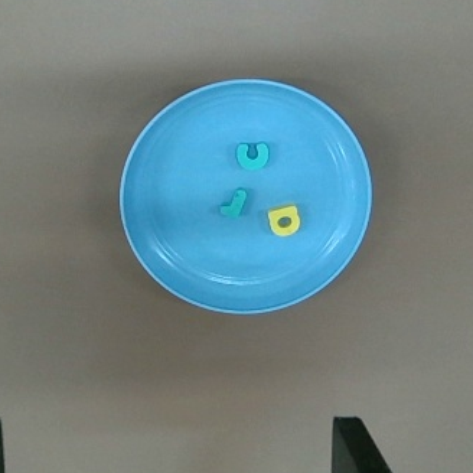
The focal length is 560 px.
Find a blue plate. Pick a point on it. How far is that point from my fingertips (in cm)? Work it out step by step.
Where the fingertips would meet: pixel (169, 429), depth: about 16.4 cm
Blue plate: pixel (215, 230), depth: about 46.7 cm
Forward = object depth - fingertip depth = 46.7 - 16.4 = 30.3 cm
Right of the fingertips: about 1.9 cm
Down from the fingertips: about -5.3 cm
Distance = sqrt(forward^2 + right^2 + down^2) = sqrt(30.3^2 + 1.9^2 + (-5.3)^2) = 30.8 cm
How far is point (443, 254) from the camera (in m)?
0.48
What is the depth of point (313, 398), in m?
0.54
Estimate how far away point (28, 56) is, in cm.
42.0
